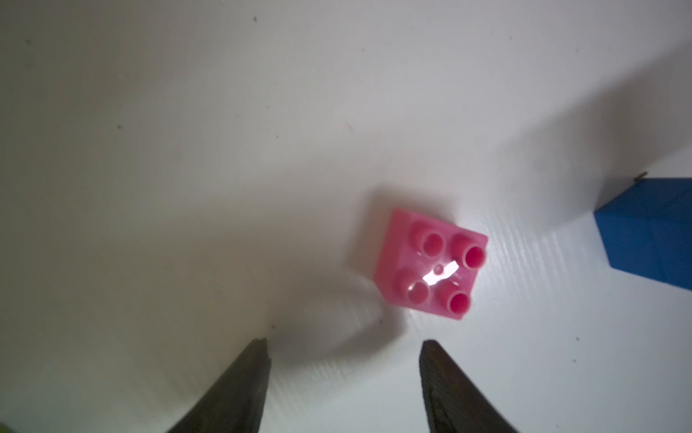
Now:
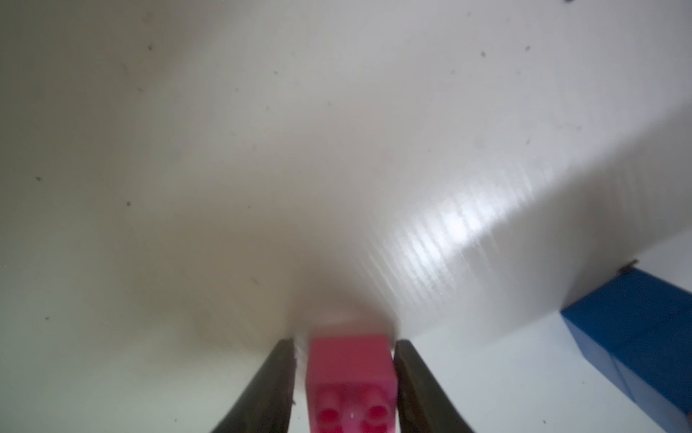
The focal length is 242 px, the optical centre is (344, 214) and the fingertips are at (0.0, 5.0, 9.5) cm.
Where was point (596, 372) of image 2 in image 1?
[623, 274]
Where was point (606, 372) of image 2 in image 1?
[634, 265]
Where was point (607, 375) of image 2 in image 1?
[634, 270]
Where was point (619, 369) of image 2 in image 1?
[655, 236]
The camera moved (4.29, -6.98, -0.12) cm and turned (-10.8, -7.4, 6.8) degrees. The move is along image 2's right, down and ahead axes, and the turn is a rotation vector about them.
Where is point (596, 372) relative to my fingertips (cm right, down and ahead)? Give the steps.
In image 1: (623, 274)
Lens distortion: small
Without the rotation = (623, 274) rotated by (10.8, 7.4, -6.8) degrees = (706, 193)
Parallax in y = 193 - 372 = -179 px
Pixels from centre = 193 - 214 = -21 px
Depth = (focal length * move down - pixels from centre * move ahead) / parallax = (242 * (-6.98) - (-21) * (-0.12)) / (-179) = (-1689.16 - 2.52) / (-179) = -1691.68 / (-179) = 9.5 cm
Right of the camera ~ 10.0 cm
Down from the camera ~ 5.8 cm
Offset = (right, down, depth) - fingertips = (10.0, 5.8, 9.5) - (0.0, 5.0, 9.5) = (10.0, 0.8, 0.0) cm
Would closing now pinch that exact spot? no
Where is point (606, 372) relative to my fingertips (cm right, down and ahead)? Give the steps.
In image 1: (634, 265)
Lens distortion: small
Without the rotation = (634, 265) rotated by (10.8, 7.4, -6.8) degrees = (723, 181)
Parallax in y = 181 - 372 = -191 px
Pixels from centre = 181 - 214 = -33 px
Depth = (focal length * move down - pixels from centre * move ahead) / parallax = (242 * (-6.98) - (-33) * (-0.12)) / (-191) = (-1689.16 - 3.96) / (-191) = -1693.12 / (-191) = 8.9 cm
Right of the camera ~ 9.7 cm
Down from the camera ~ 5.4 cm
Offset = (right, down, depth) - fingertips = (9.7, 5.4, 8.9) - (0.0, 5.0, 9.5) = (9.7, 0.4, -0.6) cm
Would closing now pinch that exact spot? no
